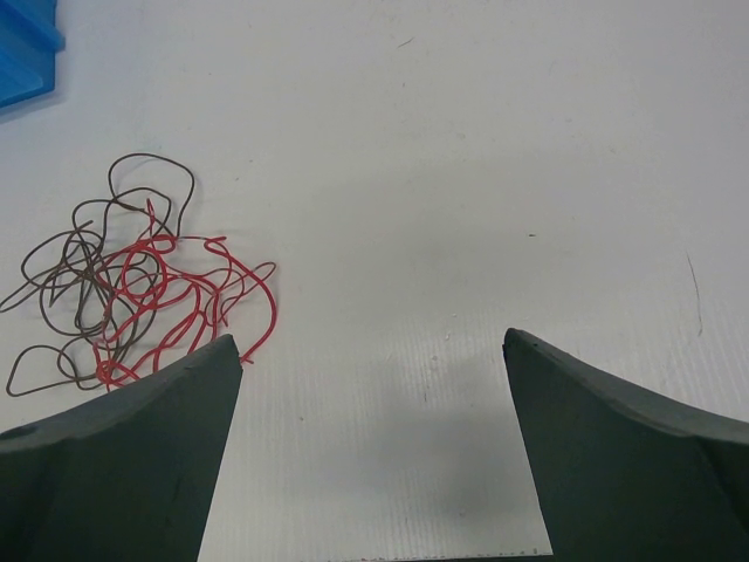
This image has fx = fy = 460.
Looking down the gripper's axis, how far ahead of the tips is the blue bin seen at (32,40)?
Roughly 0.326 m.
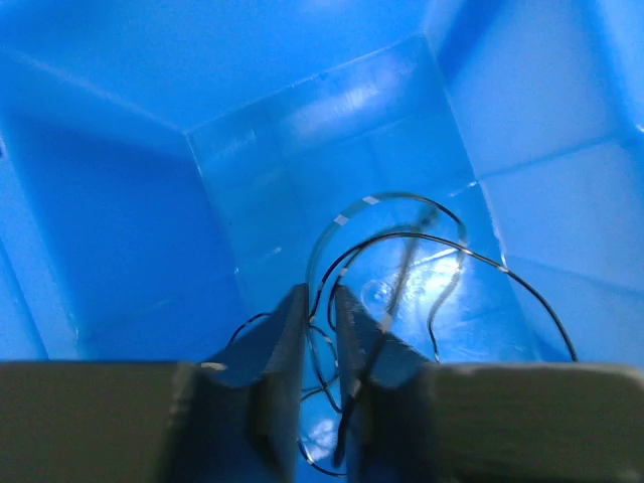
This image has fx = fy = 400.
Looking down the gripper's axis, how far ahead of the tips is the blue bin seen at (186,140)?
Roughly 0.078 m.
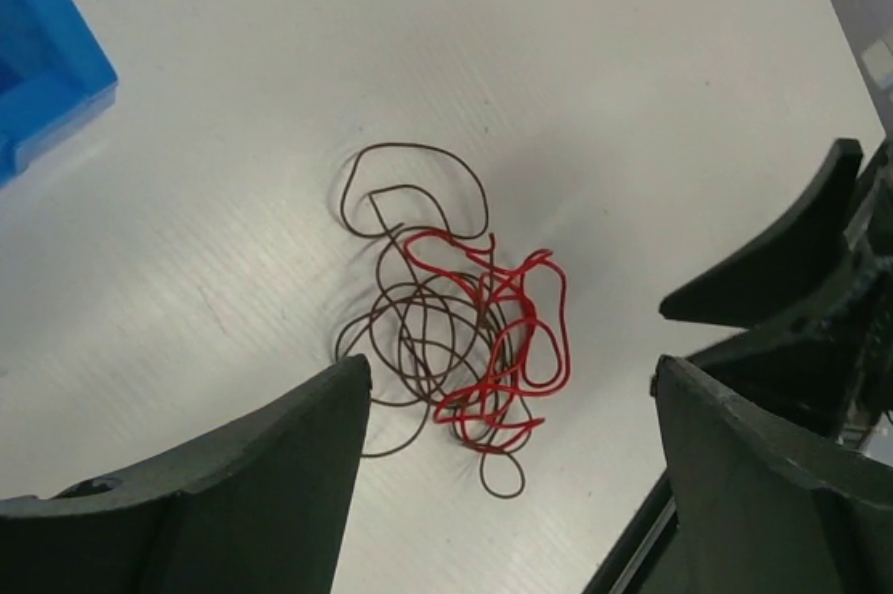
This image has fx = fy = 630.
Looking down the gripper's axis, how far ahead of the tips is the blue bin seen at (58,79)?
Roughly 0.108 m.
